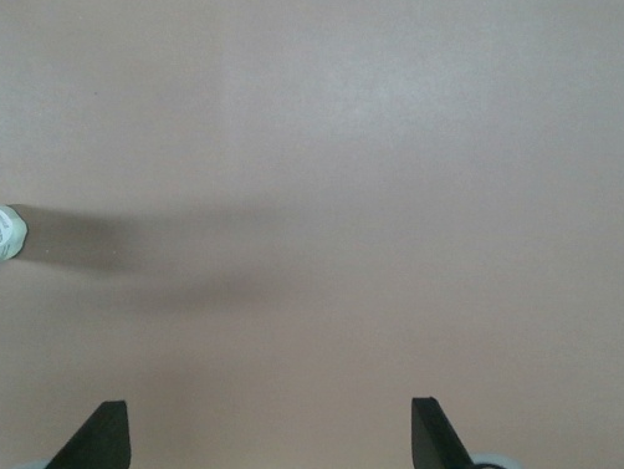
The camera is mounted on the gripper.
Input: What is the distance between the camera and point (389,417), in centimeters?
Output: It's roughly 68.5 cm from the lens.
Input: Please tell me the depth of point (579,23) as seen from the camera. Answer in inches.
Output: That's 23.1 in.
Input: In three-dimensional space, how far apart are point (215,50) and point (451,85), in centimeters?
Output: approx 29.4 cm
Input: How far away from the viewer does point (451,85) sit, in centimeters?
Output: Maybe 59.8 cm.
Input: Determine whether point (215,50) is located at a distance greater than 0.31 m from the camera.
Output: yes
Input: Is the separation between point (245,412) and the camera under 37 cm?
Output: no
